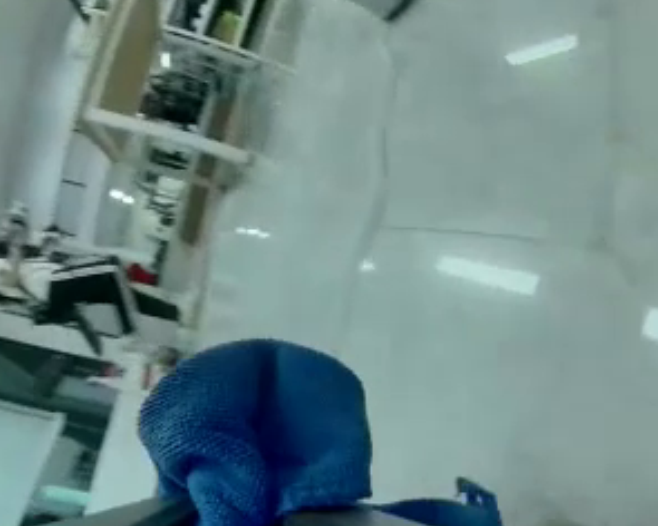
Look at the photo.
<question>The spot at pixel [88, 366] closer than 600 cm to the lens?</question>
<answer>yes</answer>
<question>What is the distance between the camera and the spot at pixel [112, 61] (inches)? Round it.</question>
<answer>Looks like 45 in.</answer>
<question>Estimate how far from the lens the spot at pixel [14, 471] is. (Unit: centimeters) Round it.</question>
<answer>It's about 108 cm away.</answer>
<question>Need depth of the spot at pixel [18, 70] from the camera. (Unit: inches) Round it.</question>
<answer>Estimated at 111 in.</answer>
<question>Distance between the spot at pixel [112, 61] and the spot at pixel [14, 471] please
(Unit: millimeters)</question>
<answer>Best guess: 2127 mm.</answer>
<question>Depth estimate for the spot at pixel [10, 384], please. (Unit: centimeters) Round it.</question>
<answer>Around 168 cm.</answer>
